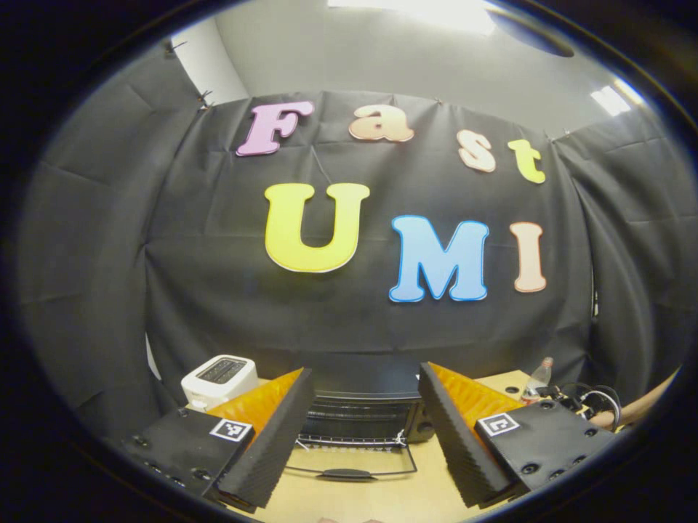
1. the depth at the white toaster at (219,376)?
43.0 cm
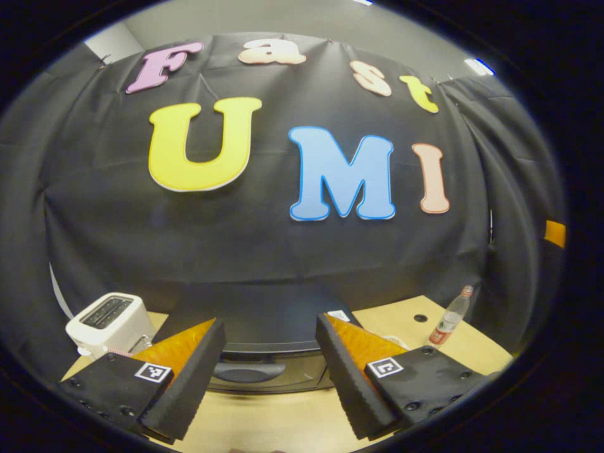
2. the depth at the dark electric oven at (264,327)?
28.3 cm
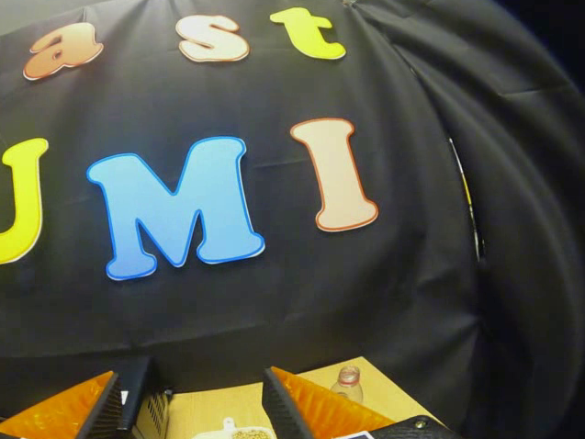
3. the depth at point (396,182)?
71.1 cm
